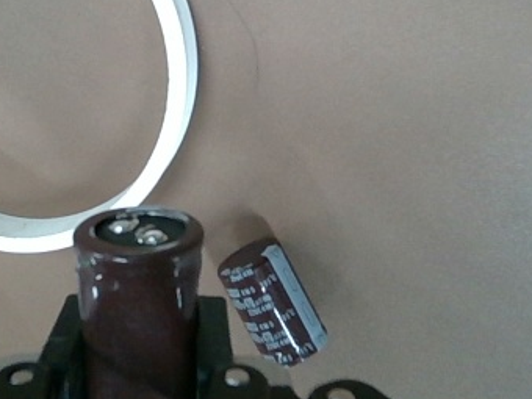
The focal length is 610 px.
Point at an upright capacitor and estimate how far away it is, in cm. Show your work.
Location: (135, 287)
Edges: (86, 348), (194, 348)
Apparent size = 194 - 86 = 108 px
Physical size: about 2.4 cm
Distance = focal length * physical size / apparent size = 610 * 2.4 / 108 = 13.6 cm
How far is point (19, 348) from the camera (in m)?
0.31
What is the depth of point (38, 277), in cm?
29.8
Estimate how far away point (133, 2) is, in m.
0.26
